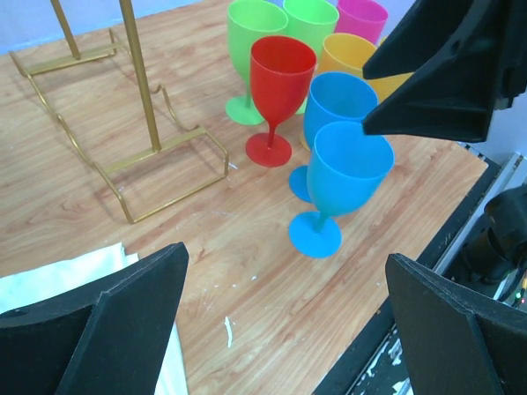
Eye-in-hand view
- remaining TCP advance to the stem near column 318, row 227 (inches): 8
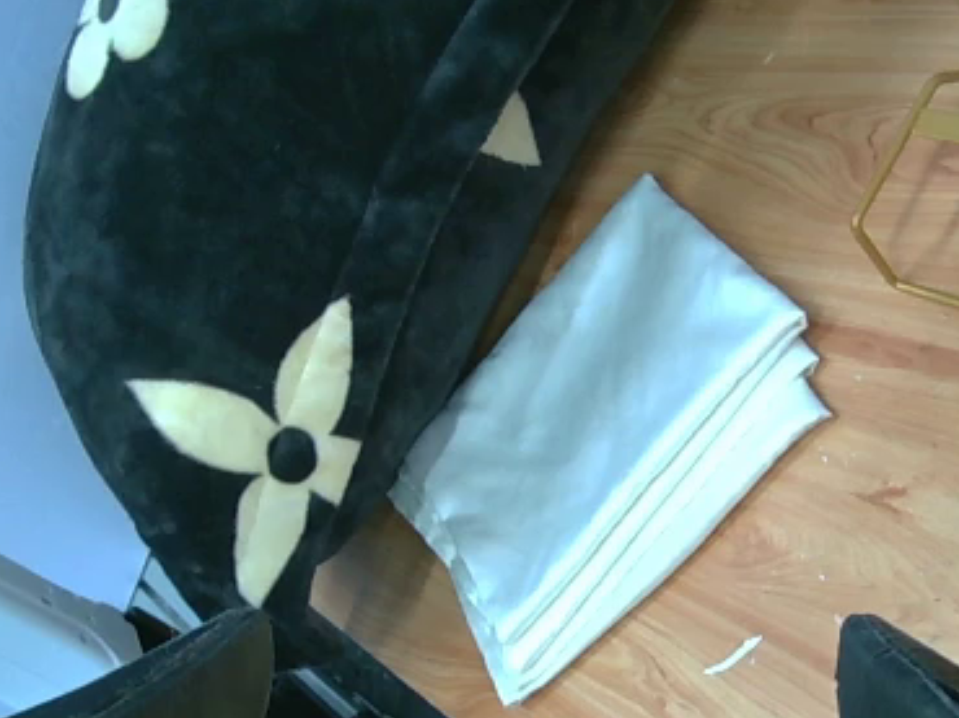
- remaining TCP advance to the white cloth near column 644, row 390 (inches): 12
